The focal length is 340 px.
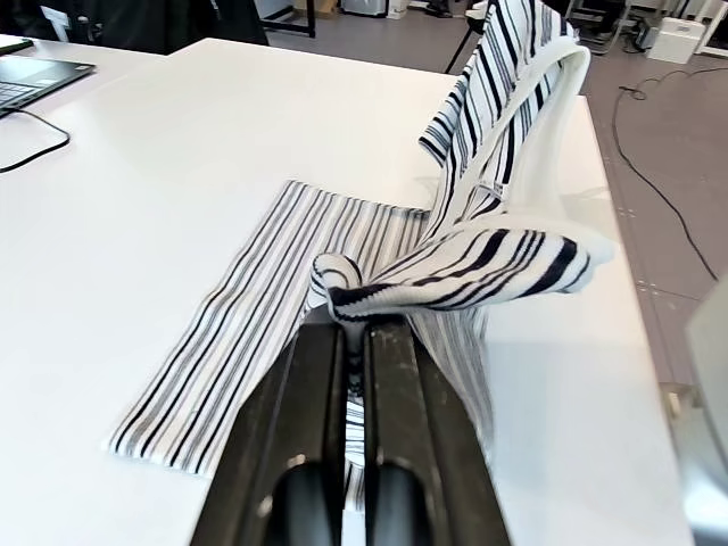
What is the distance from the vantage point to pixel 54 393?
0.251 meters

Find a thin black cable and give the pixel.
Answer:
(67, 139)

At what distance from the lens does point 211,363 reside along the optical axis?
26.9 cm

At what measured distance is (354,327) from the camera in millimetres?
76

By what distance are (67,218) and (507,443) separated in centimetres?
48.0

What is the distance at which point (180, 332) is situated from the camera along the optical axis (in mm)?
288

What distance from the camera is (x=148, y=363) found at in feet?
0.884

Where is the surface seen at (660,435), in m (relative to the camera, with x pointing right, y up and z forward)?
(0.218, -0.106, 0.254)

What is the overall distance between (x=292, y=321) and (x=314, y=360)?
237 mm

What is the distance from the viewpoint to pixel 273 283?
326 millimetres

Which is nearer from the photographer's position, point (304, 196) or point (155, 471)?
point (155, 471)

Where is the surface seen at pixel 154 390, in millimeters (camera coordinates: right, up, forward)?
(-156, -72, 254)

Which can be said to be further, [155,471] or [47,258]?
[47,258]

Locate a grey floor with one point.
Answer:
(648, 171)

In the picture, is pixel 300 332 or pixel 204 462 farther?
pixel 204 462

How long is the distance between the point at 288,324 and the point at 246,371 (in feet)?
0.168

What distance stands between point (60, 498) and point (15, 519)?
2.7 cm

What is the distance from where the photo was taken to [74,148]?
461 millimetres

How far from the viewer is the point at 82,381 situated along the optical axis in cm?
25.8
